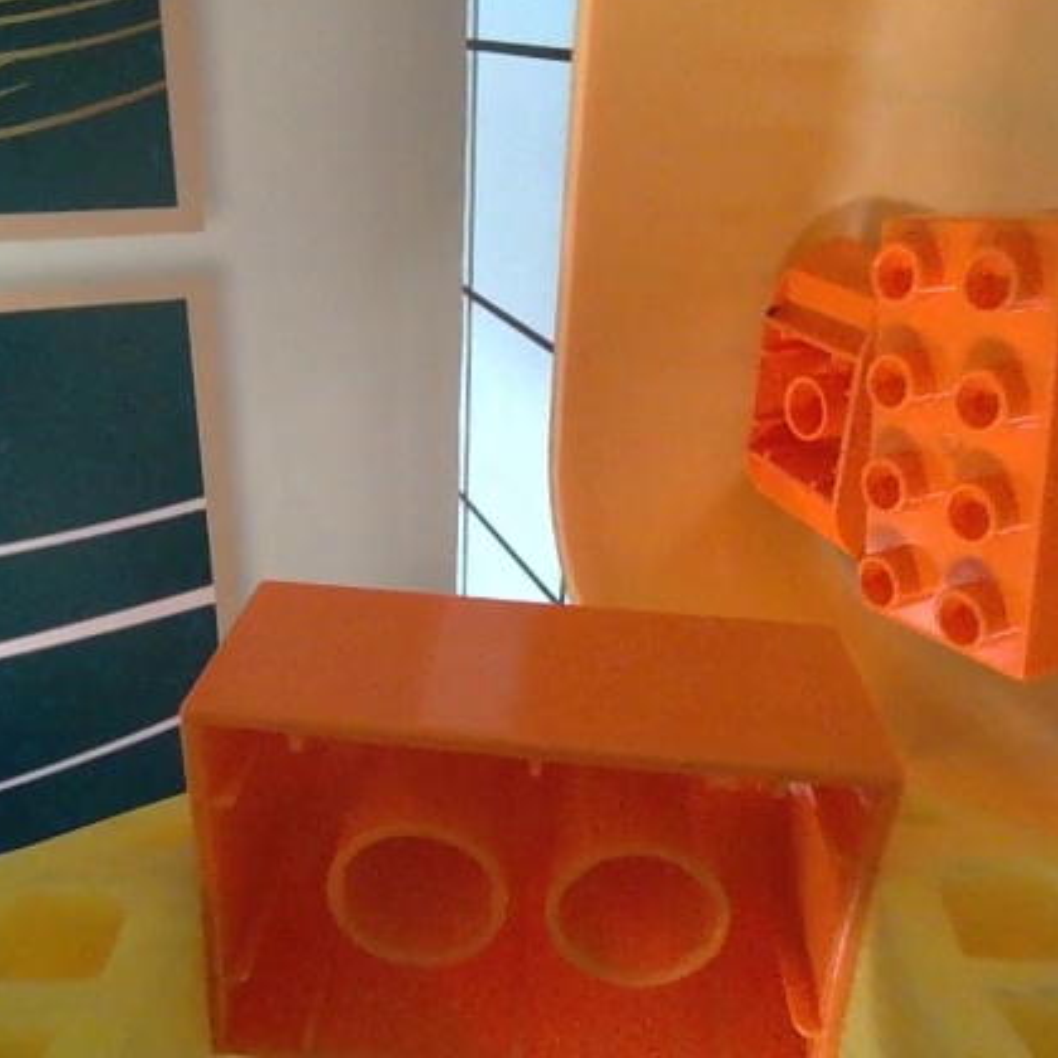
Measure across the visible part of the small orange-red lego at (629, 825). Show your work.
True size: about 4.8 cm
Opposite edges: (195, 817), (888, 831)
Apparent size = sqrt((888 - 195)^2 + (831 - 817)^2) = 693 px
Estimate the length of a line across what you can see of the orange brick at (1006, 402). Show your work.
True size: about 6.3 cm
Opposite edges: (984, 660), (1022, 221)
Apparent size = sqrt((1022 - 984)^2 + (660 - 221)^2) = 441 px
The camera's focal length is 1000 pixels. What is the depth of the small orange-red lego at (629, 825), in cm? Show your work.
Distance = focal length * true size / apparent size = 1000 * 4.8 / 693 = 6.9 cm
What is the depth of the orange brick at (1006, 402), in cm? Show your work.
Distance = focal length * true size / apparent size = 1000 * 6.3 / 441 = 14.3 cm
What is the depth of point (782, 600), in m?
0.229
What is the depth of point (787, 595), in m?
0.230
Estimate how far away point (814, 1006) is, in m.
0.075
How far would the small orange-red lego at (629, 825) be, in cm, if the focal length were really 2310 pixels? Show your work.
Distance = focal length * true size / apparent size = 2310 * 4.8 / 693 = 16.0 cm
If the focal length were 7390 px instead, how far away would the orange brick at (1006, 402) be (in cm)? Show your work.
Distance = focal length * true size / apparent size = 7390 * 6.3 / 441 = 105.6 cm
